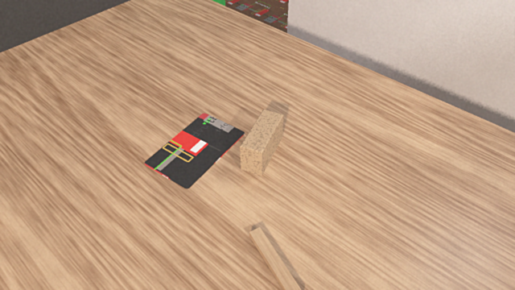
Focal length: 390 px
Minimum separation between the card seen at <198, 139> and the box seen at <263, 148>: 16mm
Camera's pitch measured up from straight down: 45°
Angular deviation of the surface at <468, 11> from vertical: 0°
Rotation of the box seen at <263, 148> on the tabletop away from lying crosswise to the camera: 67°
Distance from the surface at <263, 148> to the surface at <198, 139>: 80mm
